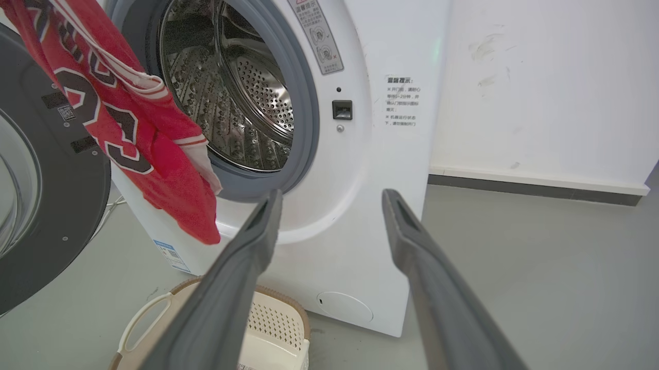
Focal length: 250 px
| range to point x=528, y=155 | 30.3 inches |
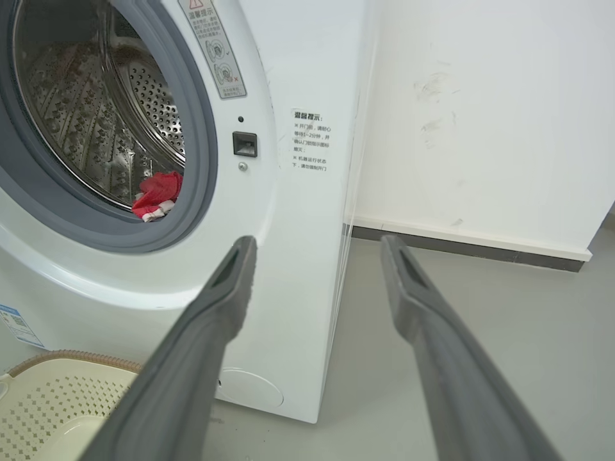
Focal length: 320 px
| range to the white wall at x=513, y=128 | 28.6 inches |
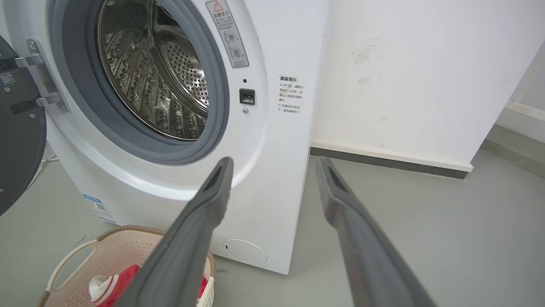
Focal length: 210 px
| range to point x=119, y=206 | 21.9 inches |
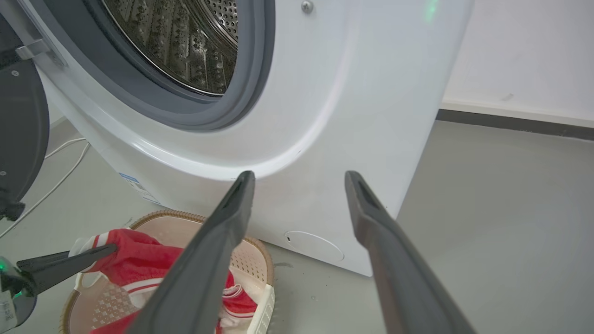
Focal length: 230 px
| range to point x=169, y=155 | 15.7 inches |
